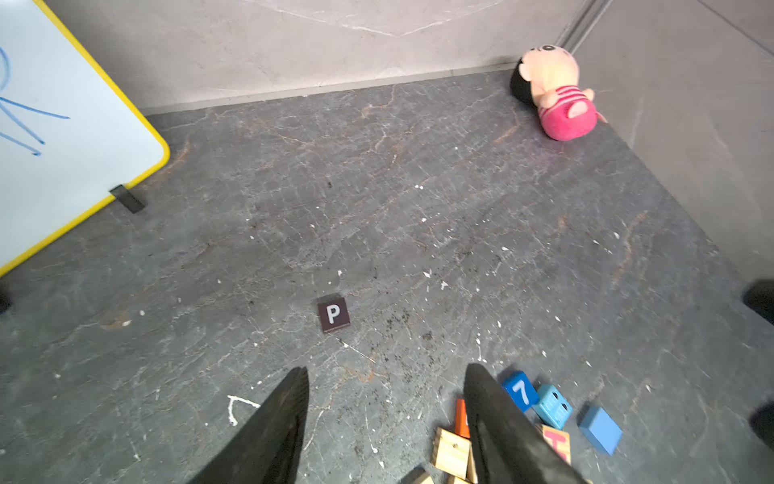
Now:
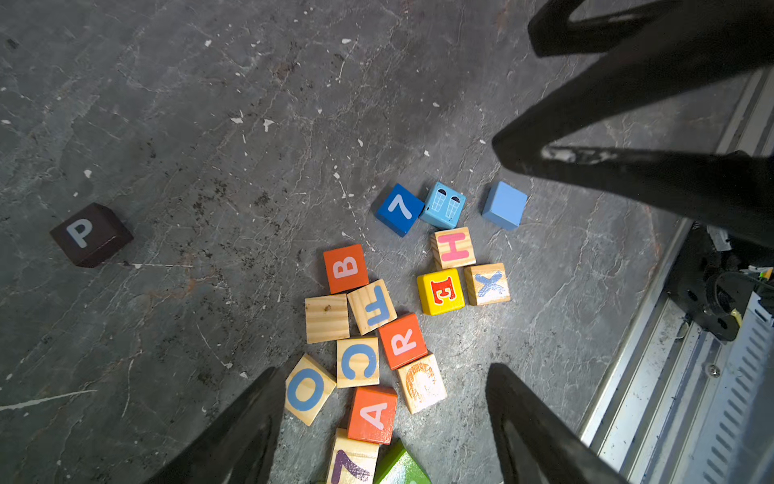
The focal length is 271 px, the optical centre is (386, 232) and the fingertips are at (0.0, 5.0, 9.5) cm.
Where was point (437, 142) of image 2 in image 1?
[554, 348]
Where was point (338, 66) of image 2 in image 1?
[496, 264]
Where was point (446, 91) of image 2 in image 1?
[566, 312]
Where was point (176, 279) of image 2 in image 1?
[363, 366]
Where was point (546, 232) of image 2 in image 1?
[632, 472]
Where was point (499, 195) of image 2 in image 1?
[599, 419]
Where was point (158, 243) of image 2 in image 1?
[361, 335]
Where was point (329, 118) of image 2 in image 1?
[483, 297]
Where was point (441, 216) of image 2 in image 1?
[551, 415]
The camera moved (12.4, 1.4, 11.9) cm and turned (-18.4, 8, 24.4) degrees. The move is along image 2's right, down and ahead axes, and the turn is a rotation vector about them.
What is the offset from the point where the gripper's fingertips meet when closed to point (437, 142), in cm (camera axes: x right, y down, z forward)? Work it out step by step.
Same point in image 1: (554, 348)
Lens distortion: small
With the camera's turn undone = (554, 348) rotated by (18.4, -8, -24.4) degrees = (512, 191)
Disparity in x = 512 - 437 = 75 px
Pixels from centre = 512 - 386 = 126 px
Depth = (focal length * move right - pixels from centre * move ahead) / disparity = (271 * 12.4 - 126 * 11.9) / 75 = (3360.4 - 1499.4) / 75 = 1861 / 75 = 24.8 cm
Right of the camera ~ 4.7 cm
Down from the camera ~ -7.7 cm
From the fingertips = (right, down, depth) - fingertips = (4.7, -7.7, 24.8) - (0.0, 5.0, 9.5) = (4.7, -12.7, 15.3) cm
Between the fingers? no
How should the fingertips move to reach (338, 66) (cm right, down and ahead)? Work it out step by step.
Same point in image 1: (496, 264)
Lens distortion: small
With the camera's turn undone = (496, 264) rotated by (18.4, -8, -24.4) degrees = (443, 138)
Disparity in x = 443 - 338 = 105 px
Pixels from centre = 443 - 386 = 57 px
Depth = (focal length * move right - pixels from centre * move ahead) / disparity = (271 * 12.4 - 57 * 11.9) / 105 = (3360.4 - 678.3) / 105 = 2682.1 / 105 = 25.5 cm
Right of the camera ~ -4.5 cm
Down from the camera ~ -14.6 cm
From the fingertips = (right, down, depth) - fingertips = (-4.5, -14.6, 25.5) - (0.0, 5.0, 9.5) = (-4.5, -19.6, 16.0) cm
Between the fingers? no
